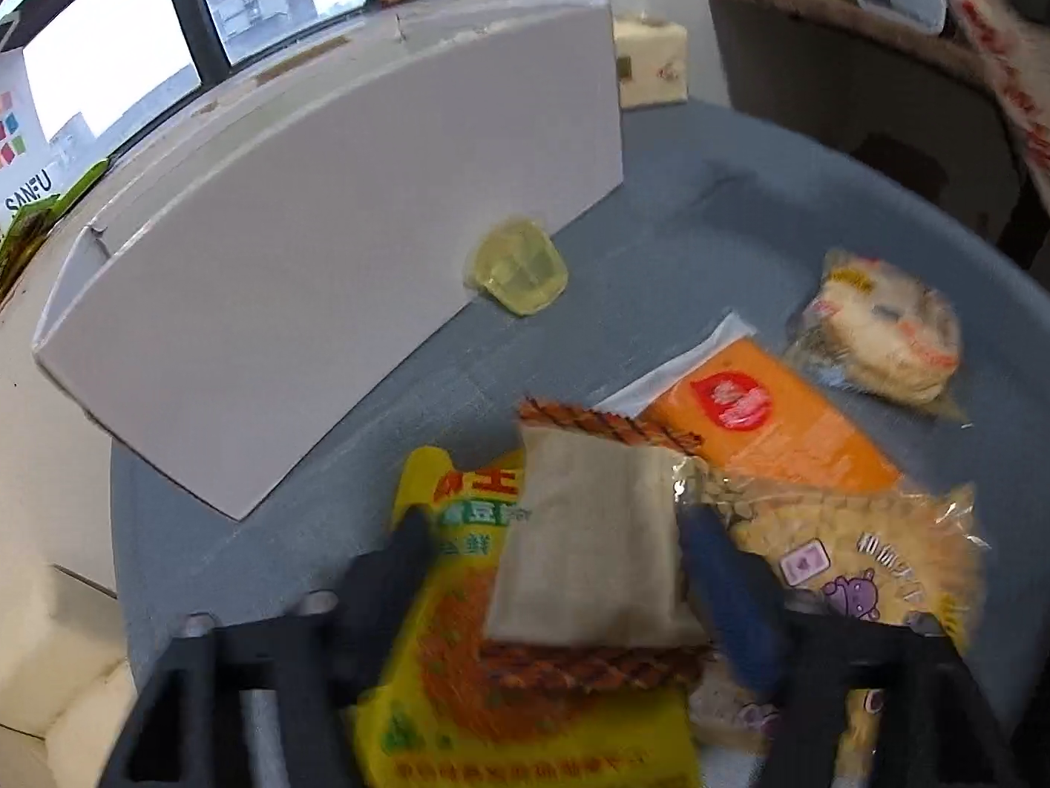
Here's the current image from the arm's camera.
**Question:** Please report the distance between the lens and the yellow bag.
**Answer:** Somewhere near 0.080 m.

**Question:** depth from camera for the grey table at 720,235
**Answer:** It's 0.227 m away.

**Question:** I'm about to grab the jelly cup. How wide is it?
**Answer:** Around 0.045 m across.

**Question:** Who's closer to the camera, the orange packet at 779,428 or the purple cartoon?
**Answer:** Closer: the purple cartoon

